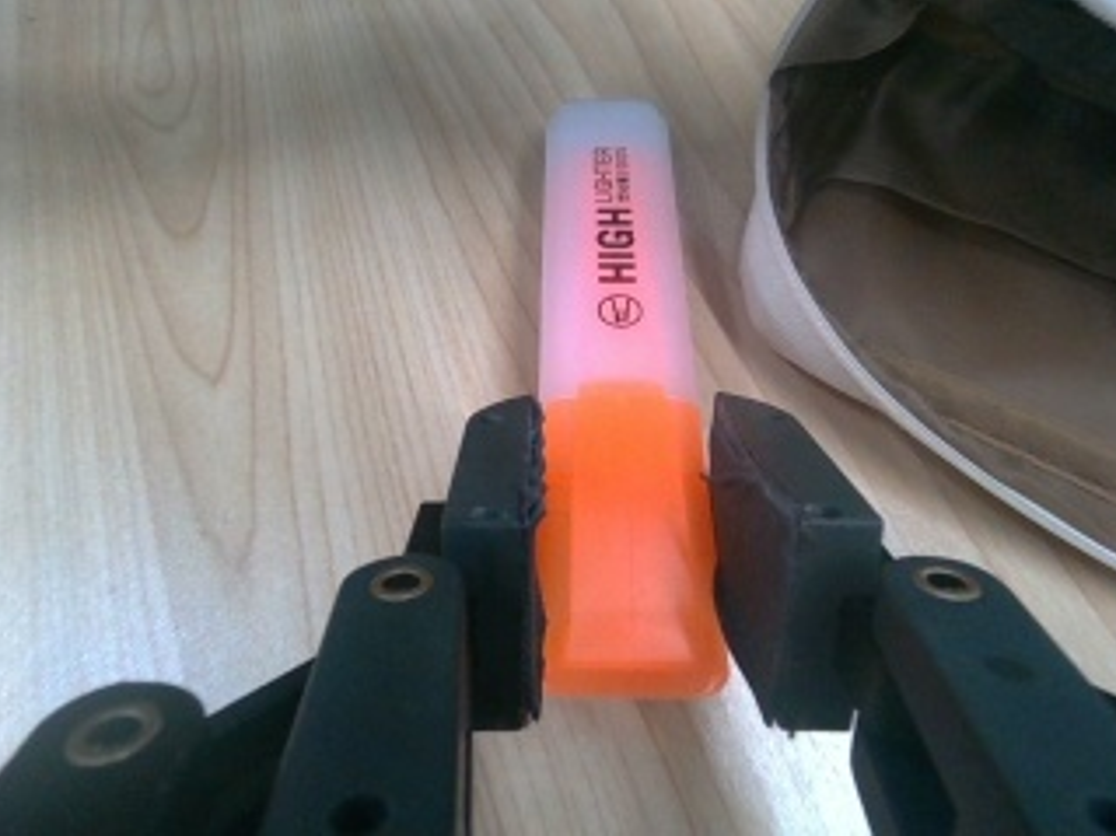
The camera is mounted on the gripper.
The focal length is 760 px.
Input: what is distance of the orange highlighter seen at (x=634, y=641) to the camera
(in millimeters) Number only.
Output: 82
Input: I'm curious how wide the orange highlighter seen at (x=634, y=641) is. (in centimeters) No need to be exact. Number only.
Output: 2
